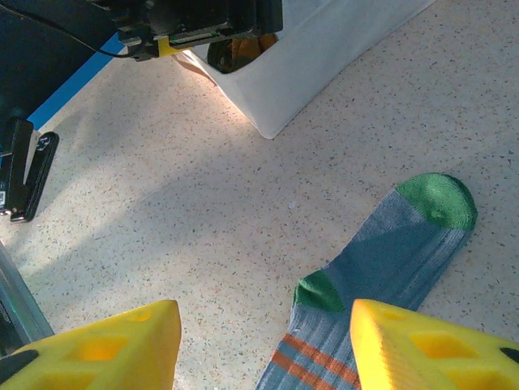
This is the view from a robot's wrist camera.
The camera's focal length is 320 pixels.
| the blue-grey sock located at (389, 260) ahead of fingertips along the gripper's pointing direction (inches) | 6 |
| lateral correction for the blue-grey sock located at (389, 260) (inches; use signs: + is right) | 4 |
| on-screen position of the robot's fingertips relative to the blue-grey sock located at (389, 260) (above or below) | below |
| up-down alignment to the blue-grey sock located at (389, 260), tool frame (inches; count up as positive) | -4 |
